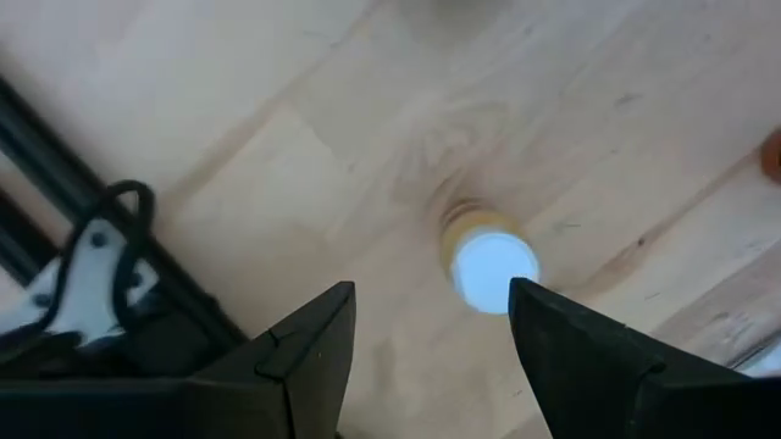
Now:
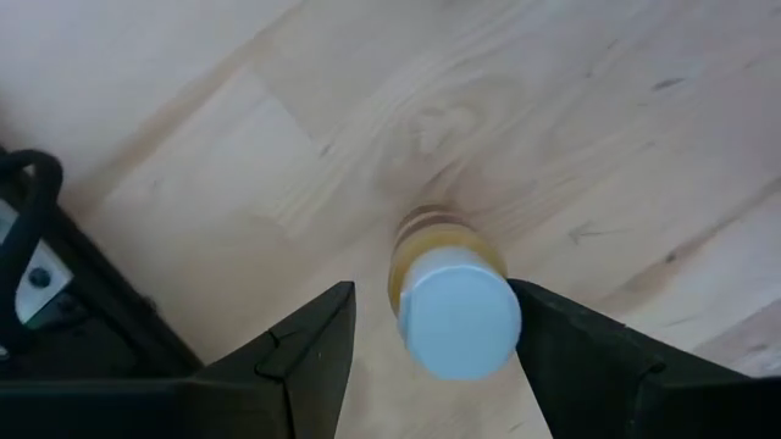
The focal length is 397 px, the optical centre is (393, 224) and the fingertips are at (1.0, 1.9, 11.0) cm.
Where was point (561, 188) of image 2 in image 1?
[545, 188]
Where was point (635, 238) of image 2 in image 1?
[609, 227]
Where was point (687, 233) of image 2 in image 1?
[651, 221]
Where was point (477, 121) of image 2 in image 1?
[472, 138]
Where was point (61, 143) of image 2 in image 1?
[143, 174]
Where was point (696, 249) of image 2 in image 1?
[661, 234]
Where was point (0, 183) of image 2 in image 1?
[105, 207]
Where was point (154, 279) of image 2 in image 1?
[217, 279]
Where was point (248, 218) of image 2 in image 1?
[294, 228]
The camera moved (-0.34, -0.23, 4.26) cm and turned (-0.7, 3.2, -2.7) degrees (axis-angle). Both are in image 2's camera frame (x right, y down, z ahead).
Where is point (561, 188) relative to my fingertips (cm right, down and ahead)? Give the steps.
In image 1: (545, 188)
Lens distortion: small
With the camera's turn undone = (545, 188) rotated by (0.7, -3.2, 2.7) degrees = (522, 190)
Disparity in x = 522 - 561 = -39 px
Pixels from centre = 522 - 393 = 129 px
Depth = (focal length · move right - pixels from centre · move ahead) / disparity = (397 · (-0.34) - 129 · 4.26) / (-39) = (-134.98 - 549.54) / (-39) = -684.52 / (-39) = 17.6 cm
Right of the camera = (x - centre x) · depth / focal length = (561 - 393) · 17.6 / 397 = 7.4 cm
Down from the camera = (y - centre y) · depth / focal length = (188 - 224) · 17.6 / 397 = -1.6 cm
From the fingertips = (right, down, depth) - fingertips = (7.4, -1.6, 17.6) - (1.0, 1.9, 11.0) = (6.4, -3.5, 6.6) cm
Is that point where the fingertips would close? no
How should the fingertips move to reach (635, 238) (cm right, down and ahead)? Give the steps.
In image 1: (609, 227)
Lens distortion: small
With the camera's turn undone = (609, 227) rotated by (0.7, -3.2, 2.7) degrees = (581, 232)
Disparity in x = 581 - 635 = -54 px
Pixels from centre = 581 - 393 = 188 px
Depth = (focal length · move right - pixels from centre · move ahead) / disparity = (397 · (-0.34) - 188 · 4.26) / (-54) = (-134.98 - 800.88) / (-54) = -935.86 / (-54) = 17.3 cm
Right of the camera = (x - centre x) · depth / focal length = (635 - 393) · 17.3 / 397 = 10.5 cm
Down from the camera = (y - centre y) · depth / focal length = (238 - 224) · 17.3 / 397 = 0.6 cm
From the fingertips = (right, down, depth) - fingertips = (10.5, 0.6, 17.3) - (1.0, 1.9, 11.0) = (9.5, -1.3, 6.3) cm
Is that point where the fingertips would close? no
